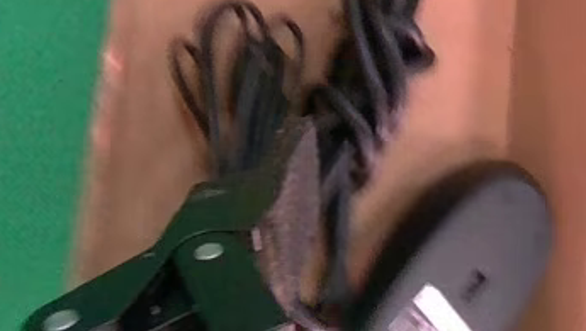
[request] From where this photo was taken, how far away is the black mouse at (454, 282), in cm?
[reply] Roughly 27.2 cm.
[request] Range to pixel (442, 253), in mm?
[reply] The camera is 270 mm from pixel (442, 253).
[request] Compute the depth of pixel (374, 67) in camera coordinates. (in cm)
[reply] The camera is 27.4 cm from pixel (374, 67).
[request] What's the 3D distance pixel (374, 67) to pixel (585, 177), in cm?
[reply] ~9.7 cm
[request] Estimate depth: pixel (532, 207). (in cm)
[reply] Depth: 28.6 cm.
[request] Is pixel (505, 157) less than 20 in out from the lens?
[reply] yes
